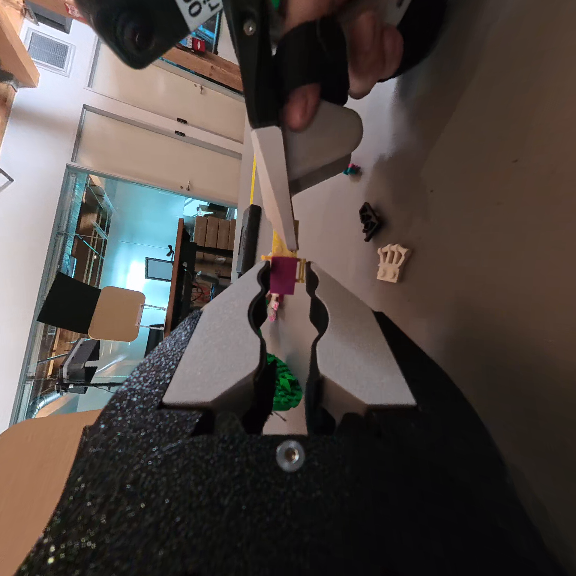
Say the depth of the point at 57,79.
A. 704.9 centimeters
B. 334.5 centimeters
B
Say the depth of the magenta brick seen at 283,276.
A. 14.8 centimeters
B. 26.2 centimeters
A
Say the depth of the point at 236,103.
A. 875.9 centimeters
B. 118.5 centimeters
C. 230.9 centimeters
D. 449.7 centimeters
D
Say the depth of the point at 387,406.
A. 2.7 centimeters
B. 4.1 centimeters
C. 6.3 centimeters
C
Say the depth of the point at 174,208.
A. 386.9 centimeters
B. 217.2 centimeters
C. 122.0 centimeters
A
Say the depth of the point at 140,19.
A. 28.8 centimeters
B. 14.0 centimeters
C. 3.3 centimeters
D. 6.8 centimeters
B
